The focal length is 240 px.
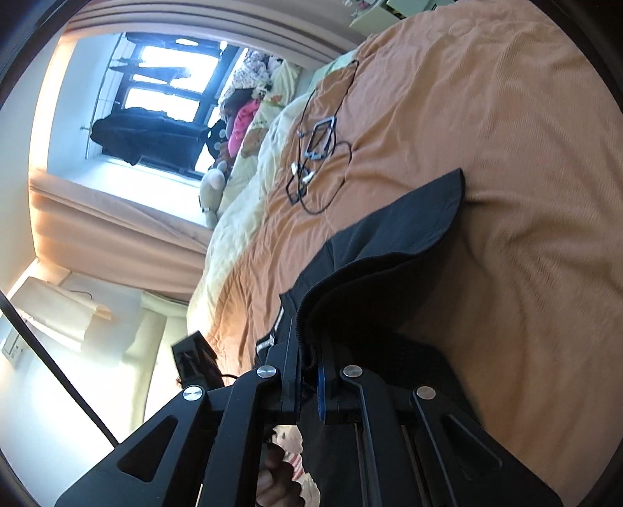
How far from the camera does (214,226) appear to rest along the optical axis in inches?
56.69

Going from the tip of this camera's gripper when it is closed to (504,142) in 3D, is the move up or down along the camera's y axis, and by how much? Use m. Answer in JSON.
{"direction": "up", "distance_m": 0.118}

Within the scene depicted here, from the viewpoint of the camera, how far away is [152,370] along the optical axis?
1.25 meters

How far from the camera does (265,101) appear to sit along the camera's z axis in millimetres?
1161

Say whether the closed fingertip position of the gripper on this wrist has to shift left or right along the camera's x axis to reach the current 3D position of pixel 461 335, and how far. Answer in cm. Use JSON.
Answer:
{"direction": "right", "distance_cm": 9.0}

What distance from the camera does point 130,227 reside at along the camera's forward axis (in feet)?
4.16

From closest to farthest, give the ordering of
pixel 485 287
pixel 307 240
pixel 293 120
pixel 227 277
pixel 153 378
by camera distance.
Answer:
pixel 485 287 < pixel 307 240 < pixel 293 120 < pixel 227 277 < pixel 153 378

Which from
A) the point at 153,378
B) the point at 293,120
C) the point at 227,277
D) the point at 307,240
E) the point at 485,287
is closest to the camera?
the point at 485,287

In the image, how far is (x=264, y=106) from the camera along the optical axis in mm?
1175

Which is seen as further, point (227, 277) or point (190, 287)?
point (190, 287)

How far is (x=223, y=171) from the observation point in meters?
1.43

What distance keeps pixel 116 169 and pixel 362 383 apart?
8.227ft

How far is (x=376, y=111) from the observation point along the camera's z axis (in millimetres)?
296

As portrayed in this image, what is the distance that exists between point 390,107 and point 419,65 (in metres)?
0.07

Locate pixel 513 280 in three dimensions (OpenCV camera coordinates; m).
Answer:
(0.111, 0.009, 0.104)

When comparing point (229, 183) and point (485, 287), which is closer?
point (485, 287)

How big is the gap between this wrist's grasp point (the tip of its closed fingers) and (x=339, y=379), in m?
0.05

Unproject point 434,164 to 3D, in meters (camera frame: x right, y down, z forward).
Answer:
(0.105, -0.084, 0.181)

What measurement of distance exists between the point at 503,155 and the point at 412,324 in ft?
0.44

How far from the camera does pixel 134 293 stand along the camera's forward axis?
5.436 ft

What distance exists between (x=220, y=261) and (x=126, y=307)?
4.060ft

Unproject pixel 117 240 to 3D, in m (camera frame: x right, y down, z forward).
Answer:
(-1.299, -0.161, 1.323)

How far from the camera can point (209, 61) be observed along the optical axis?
1464mm

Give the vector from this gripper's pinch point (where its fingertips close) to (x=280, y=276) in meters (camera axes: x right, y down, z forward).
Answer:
(-0.061, -0.012, 0.390)

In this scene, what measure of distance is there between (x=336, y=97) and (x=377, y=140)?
296 mm

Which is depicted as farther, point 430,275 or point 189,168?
point 189,168

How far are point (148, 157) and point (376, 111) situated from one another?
5.942ft
